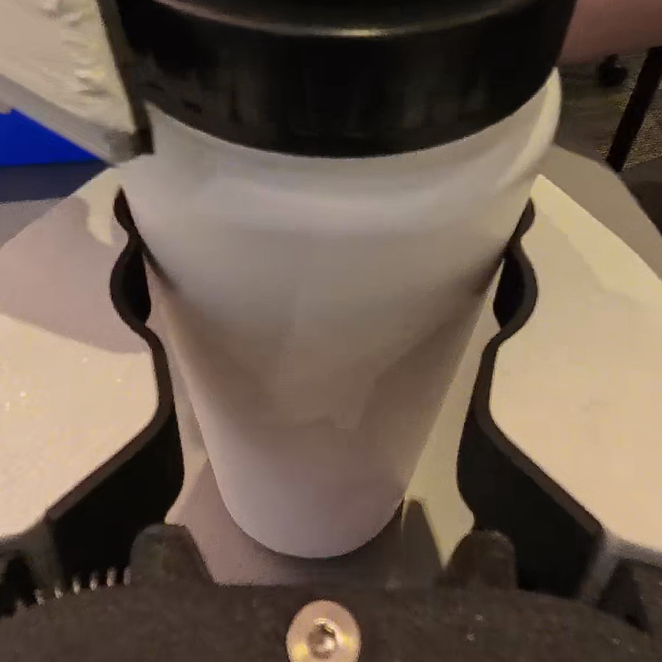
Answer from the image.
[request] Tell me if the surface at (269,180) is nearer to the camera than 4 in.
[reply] Yes.
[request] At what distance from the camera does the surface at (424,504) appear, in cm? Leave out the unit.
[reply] 24.3
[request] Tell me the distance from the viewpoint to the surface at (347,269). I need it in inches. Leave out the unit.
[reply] 3.3
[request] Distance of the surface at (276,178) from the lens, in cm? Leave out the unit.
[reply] 7.1
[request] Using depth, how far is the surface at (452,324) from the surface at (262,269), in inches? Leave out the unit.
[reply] 1.6
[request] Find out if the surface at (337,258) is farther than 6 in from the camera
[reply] No.
